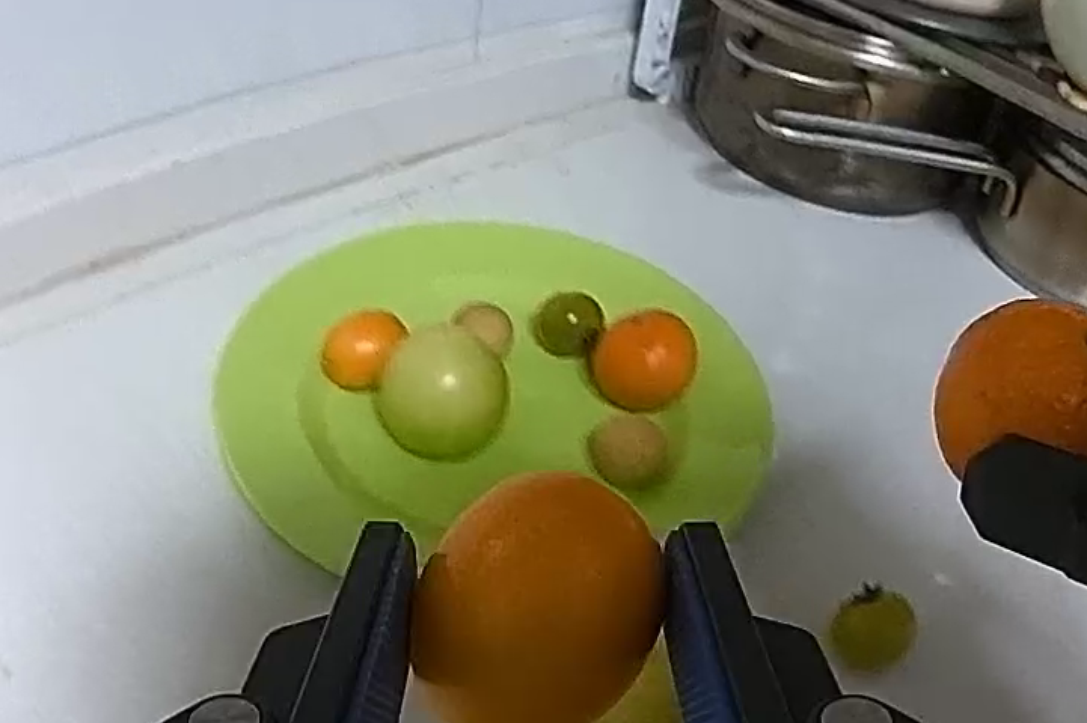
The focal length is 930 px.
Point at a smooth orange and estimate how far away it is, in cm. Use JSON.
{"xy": [545, 591], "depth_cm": 10.2}
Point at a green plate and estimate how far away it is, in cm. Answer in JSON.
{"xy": [309, 455], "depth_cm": 33.2}
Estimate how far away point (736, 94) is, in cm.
54.1
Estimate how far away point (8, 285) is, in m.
0.389
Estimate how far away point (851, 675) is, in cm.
28.9
